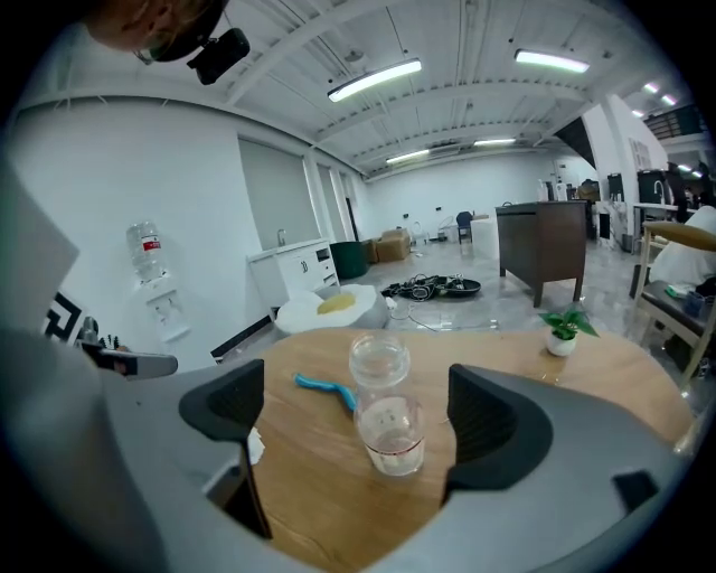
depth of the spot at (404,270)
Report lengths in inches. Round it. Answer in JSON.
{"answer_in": 108}
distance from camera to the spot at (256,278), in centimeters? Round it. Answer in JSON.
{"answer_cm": 169}
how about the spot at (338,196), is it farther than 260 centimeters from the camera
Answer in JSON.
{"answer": true}
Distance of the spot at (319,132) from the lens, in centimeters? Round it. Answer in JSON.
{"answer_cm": 255}
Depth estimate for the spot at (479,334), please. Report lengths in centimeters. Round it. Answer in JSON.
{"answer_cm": 33}
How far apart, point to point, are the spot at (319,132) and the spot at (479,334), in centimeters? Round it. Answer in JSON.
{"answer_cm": 383}
